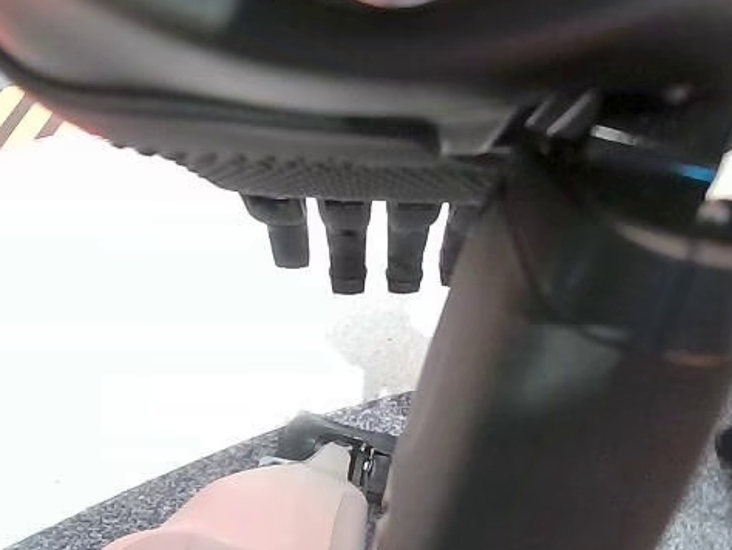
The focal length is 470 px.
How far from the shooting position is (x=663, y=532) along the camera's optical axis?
0.210 feet

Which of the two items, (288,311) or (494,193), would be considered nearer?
(494,193)

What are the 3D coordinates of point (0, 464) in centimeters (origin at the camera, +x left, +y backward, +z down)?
(36.4, -45.5, 18.9)

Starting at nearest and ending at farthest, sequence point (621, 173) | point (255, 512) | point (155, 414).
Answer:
point (621, 173) → point (255, 512) → point (155, 414)

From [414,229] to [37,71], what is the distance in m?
0.128

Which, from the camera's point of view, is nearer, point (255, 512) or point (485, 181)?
point (485, 181)

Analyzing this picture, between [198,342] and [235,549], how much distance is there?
347 mm

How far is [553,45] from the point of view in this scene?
5.2 cm

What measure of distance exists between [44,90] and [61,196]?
0.566 m

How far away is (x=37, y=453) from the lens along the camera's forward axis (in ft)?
1.513

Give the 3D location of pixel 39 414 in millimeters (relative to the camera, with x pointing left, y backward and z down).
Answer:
(335, -473, 144)

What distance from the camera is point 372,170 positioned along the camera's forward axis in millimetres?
78

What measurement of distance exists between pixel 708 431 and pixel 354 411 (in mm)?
452

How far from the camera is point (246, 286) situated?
1.706ft

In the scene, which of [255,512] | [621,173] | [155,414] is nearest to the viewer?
[621,173]

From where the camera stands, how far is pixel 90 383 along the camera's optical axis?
0.486 meters

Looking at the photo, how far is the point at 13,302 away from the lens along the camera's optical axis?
1.661 feet

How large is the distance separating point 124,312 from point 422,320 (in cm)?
32.5

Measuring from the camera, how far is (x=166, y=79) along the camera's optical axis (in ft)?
0.206

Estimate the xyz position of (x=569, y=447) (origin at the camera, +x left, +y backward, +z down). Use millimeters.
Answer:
(-26, -59, 22)

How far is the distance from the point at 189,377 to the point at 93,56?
47.9cm

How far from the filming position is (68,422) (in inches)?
18.60

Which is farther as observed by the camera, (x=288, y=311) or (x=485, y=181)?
(x=288, y=311)
